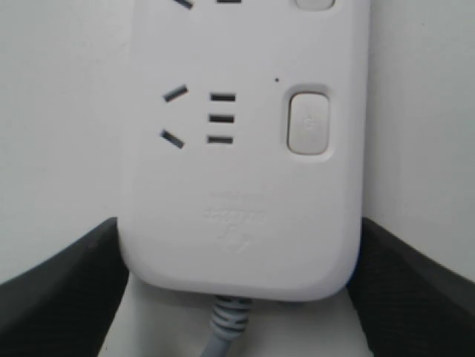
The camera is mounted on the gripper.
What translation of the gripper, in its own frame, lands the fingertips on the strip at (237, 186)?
left: 0.1 cm, up: 2.9 cm, back: 0.7 cm
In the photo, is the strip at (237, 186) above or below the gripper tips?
above
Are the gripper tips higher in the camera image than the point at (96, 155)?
no
